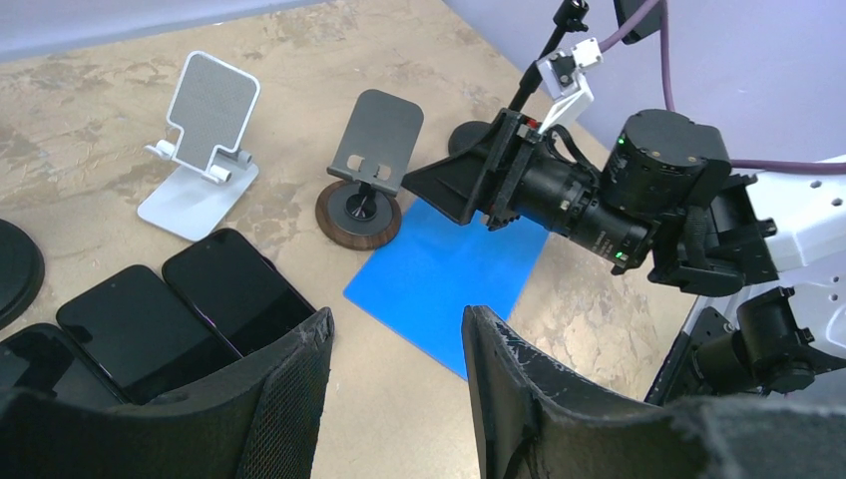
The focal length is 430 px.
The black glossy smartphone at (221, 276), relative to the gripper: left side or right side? Easy: left.
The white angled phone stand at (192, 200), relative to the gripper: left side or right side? Easy: left.
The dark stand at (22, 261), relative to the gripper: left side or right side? Easy: left.
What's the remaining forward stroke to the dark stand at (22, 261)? 12.9 cm in the pointing direction.
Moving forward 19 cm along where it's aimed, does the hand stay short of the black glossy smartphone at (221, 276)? nope
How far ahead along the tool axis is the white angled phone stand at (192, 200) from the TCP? 22.6 cm ahead.
